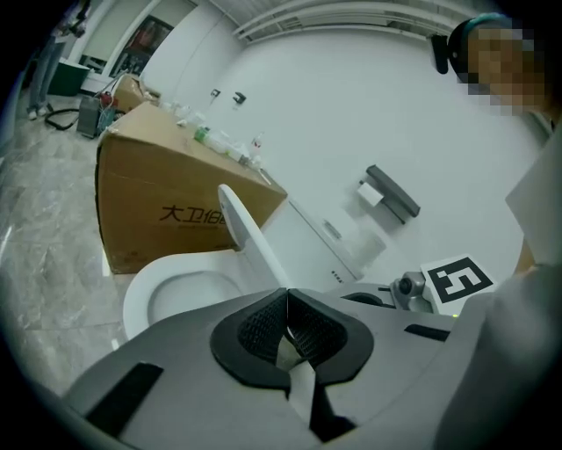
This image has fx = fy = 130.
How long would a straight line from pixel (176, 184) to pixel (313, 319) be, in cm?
About 48.5 cm apart.
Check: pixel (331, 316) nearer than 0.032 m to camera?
No.
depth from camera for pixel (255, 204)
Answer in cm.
That's 67.5 cm.
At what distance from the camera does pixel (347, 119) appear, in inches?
23.6 in.
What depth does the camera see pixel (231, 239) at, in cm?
Roughly 75.0 cm.
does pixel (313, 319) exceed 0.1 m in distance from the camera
No.
